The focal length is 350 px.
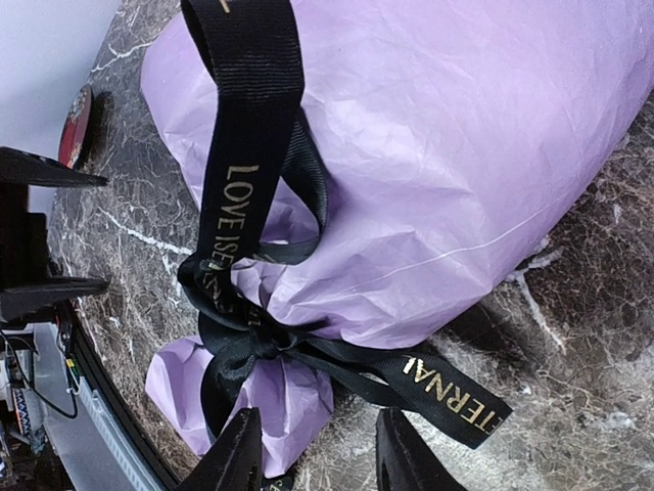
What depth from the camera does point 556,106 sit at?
0.257 ft

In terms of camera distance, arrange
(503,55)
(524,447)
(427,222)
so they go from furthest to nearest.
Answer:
(524,447), (427,222), (503,55)

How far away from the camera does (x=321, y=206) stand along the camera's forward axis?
127mm

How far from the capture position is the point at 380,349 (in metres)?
0.141

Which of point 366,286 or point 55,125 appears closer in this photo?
point 366,286

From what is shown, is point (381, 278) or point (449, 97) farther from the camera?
point (381, 278)

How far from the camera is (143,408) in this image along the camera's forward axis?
326 mm

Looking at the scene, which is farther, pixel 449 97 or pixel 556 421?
pixel 556 421

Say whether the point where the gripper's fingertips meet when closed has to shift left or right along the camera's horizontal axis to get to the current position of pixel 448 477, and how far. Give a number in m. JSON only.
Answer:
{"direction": "right", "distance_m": 0.026}

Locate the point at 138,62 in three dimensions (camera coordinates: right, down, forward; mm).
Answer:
(-235, -240, 374)

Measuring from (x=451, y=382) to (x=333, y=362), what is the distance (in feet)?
0.175

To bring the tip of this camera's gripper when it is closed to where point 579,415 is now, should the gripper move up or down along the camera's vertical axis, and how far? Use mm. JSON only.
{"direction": "down", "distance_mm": 31}

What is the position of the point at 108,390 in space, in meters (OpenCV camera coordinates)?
(-0.278, 0.192, 0.382)

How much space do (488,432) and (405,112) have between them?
133 millimetres

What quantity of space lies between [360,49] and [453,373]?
0.126 metres

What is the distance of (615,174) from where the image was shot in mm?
122

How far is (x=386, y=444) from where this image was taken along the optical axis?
0.273ft

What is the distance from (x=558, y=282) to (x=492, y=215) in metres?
0.081

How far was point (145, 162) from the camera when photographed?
33.3 cm

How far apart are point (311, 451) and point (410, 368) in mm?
115

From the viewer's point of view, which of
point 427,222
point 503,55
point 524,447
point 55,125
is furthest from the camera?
point 55,125

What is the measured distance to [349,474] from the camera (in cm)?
19.1

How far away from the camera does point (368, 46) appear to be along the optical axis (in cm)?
9.2

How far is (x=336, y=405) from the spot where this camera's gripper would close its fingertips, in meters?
0.116

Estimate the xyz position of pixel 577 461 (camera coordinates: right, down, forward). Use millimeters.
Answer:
(133, 110, 120)

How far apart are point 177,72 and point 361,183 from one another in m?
0.097

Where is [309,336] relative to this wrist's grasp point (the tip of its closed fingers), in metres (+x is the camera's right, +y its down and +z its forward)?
(-0.004, -0.012, 0.059)
